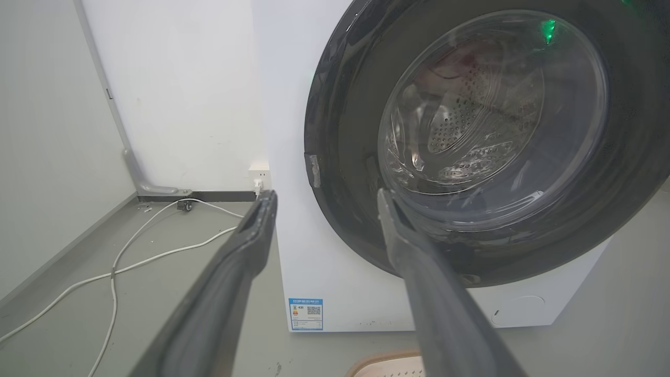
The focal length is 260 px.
**Question:** Could you estimate how far the spot at pixel (490, 115) is from the camera in inches?
**Answer:** 15.0in.

**Question:** How far is the spot at pixel (432, 68) from me, looking through this camera in inches?
**Answer:** 13.1in.

**Question:** From the camera's viewpoint, is the spot at pixel (516, 278) closer in than the spot at pixel (432, 86)? Answer yes or no.
**Answer:** No.

**Question:** Which of the two, the spot at pixel (606, 211) or the spot at pixel (364, 311), is further from the camera?
**Answer:** The spot at pixel (364, 311).

**Question:** Quick one: depth of the spot at pixel (484, 140) in inches?
**Answer:** 15.8in.

